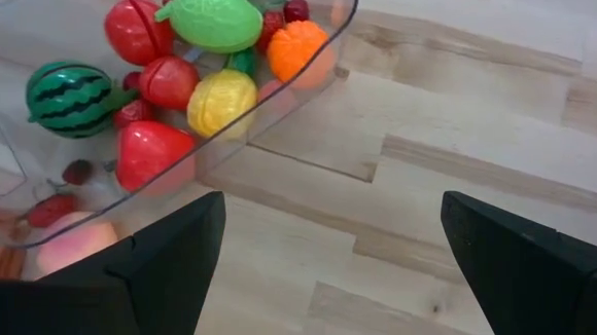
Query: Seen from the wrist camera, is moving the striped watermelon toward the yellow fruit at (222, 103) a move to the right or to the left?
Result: Right
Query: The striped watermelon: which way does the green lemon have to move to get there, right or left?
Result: Left
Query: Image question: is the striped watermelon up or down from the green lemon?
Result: Down
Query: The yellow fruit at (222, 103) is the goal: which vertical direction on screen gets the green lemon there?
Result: Down
